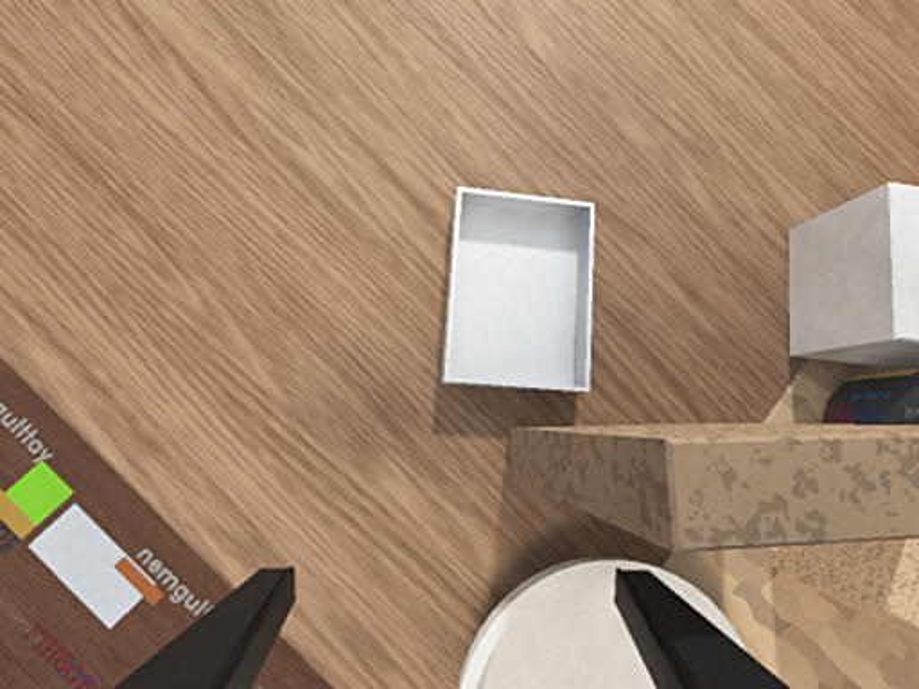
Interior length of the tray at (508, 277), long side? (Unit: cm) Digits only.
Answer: 7.3
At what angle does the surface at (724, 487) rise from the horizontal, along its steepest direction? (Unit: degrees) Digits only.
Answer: 0
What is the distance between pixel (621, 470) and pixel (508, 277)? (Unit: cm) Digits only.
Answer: 12.0
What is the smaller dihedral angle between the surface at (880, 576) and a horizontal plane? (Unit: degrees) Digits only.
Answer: 90
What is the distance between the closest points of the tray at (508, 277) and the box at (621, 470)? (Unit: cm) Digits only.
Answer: 1.3
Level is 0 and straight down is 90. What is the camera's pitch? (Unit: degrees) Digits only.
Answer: 79
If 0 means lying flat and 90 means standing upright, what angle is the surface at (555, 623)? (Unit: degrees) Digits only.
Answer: 0
